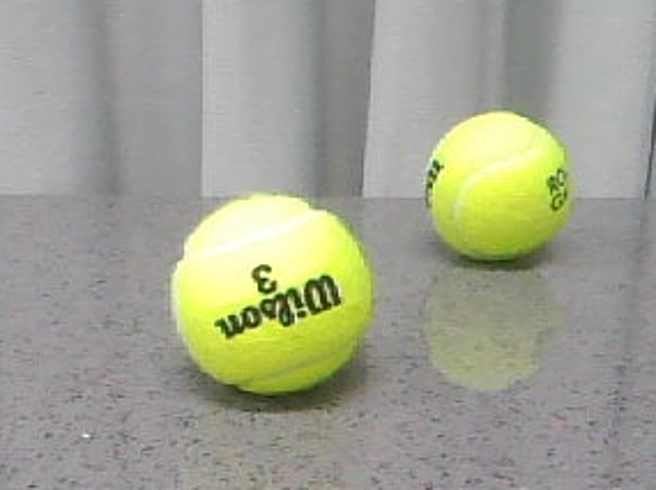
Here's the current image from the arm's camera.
Width of the tennis ball at (272,279) please. No need to be exact. Approx. 7 cm
Estimate the distance between the camera and the tennis ball at (272,279). No need to be exact. Approx. 37 cm
